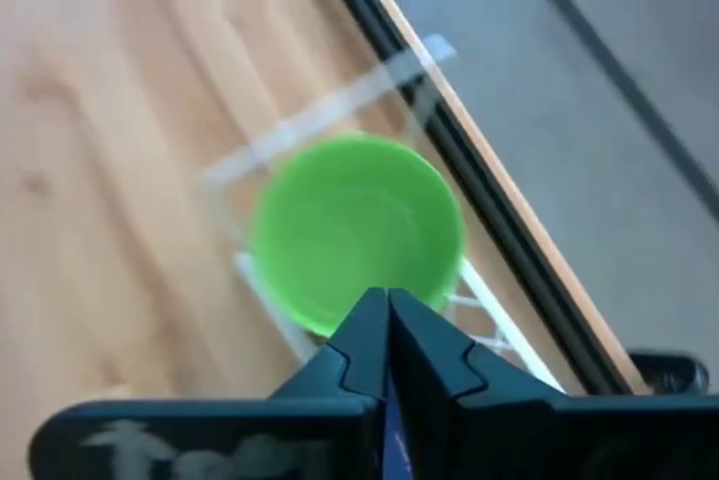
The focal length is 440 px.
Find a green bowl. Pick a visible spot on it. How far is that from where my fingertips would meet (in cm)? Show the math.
Where the fingertips would meet: at (396, 313), depth ≈ 10.9 cm
Green bowl: at (358, 222), depth ≈ 28.4 cm
Forward = object depth − fingertip depth = 28.4 − 10.9 = 17.5 cm
Right of the fingertips ≈ -0.8 cm
Down from the fingertips ≈ -3.0 cm
Straight-line distance = √(forward² + right² + down²) = √(17.5² + (-0.8)² + (-3.0)²) = 17.8 cm
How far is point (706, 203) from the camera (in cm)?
133.5
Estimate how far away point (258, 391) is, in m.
0.283
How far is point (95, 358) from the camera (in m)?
0.279
